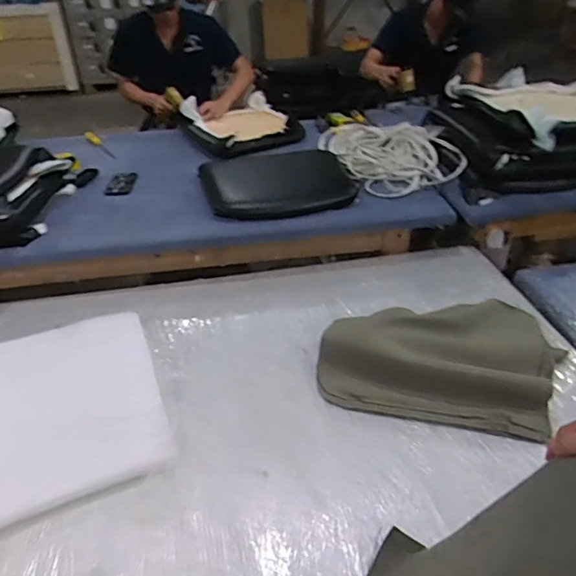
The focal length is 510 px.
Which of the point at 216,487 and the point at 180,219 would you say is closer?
the point at 216,487

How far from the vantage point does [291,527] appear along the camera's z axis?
87.0cm

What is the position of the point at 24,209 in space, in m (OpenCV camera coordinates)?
(-0.738, -0.220, 1.435)

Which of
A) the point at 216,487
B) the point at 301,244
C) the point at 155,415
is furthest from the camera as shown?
the point at 301,244

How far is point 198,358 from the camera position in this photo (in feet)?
3.923

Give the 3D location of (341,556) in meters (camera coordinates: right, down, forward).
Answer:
(0.086, 0.434, 0.828)

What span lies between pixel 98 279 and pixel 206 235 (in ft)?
1.093

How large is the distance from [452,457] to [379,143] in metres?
1.166

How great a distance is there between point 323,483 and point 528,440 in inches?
15.76

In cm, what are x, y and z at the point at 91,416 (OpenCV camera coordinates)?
(-40.0, 26.2, 104.6)

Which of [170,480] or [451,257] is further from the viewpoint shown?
[451,257]

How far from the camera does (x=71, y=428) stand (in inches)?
40.44

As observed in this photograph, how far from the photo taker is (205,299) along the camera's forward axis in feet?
4.683

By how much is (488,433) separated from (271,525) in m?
0.454

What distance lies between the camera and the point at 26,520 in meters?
0.905

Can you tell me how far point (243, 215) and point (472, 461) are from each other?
90.7 centimetres

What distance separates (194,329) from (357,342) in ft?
1.383

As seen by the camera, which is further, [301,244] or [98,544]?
[301,244]

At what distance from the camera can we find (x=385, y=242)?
5.045 ft

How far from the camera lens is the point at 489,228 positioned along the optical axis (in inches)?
59.70

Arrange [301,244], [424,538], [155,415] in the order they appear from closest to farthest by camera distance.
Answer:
1. [424,538]
2. [155,415]
3. [301,244]

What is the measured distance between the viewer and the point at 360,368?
110.2cm

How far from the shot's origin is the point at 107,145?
2.013 metres
